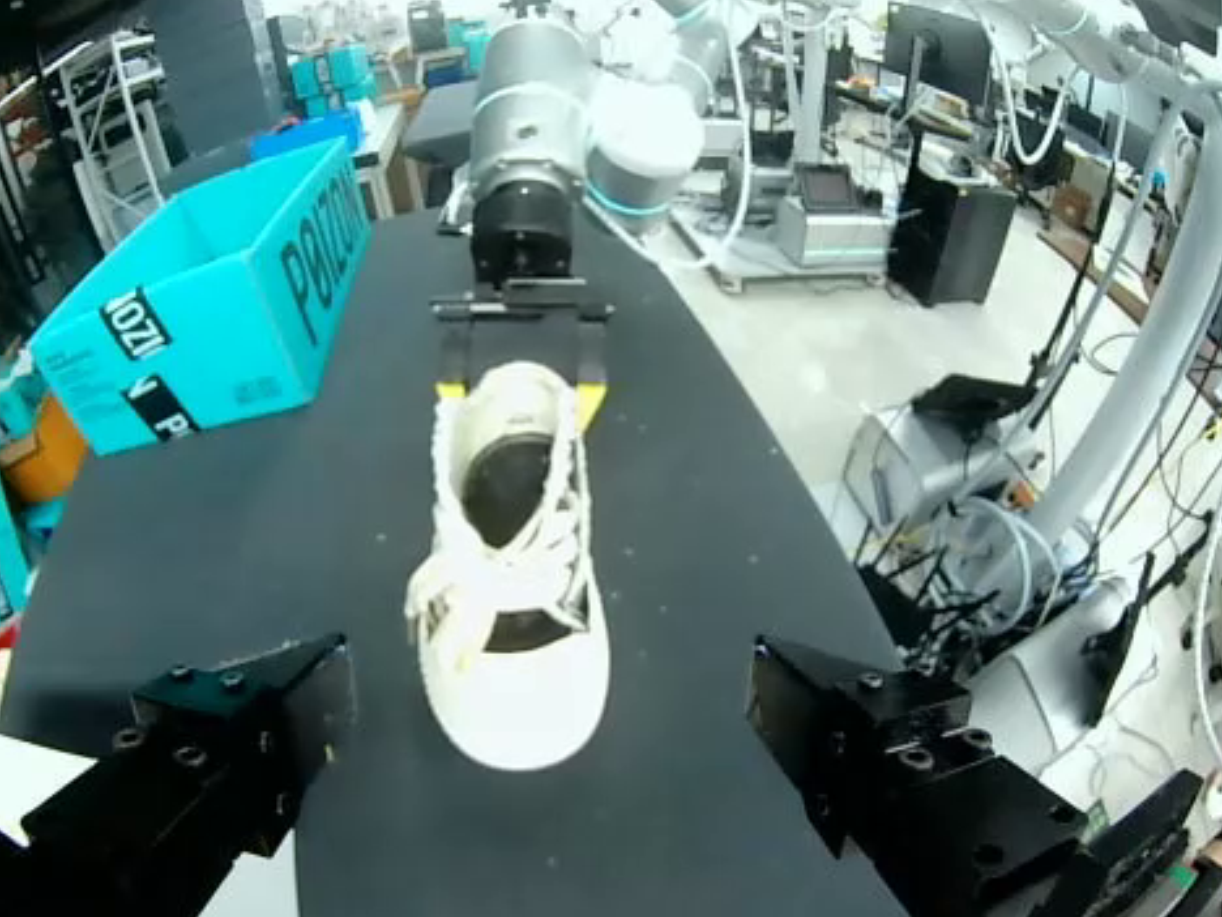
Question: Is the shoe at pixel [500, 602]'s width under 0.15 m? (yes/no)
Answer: Yes.

